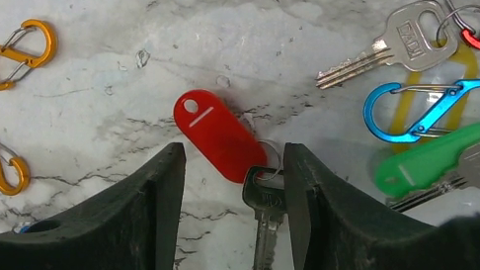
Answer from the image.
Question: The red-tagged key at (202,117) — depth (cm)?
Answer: about 16.4 cm

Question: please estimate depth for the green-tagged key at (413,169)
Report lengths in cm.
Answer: about 14.4 cm

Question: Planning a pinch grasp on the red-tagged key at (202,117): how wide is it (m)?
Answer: about 0.022 m

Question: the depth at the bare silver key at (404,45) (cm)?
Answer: about 14.6 cm

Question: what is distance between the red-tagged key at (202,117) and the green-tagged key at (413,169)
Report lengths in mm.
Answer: about 85 mm

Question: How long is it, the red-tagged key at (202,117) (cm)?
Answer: about 4.2 cm

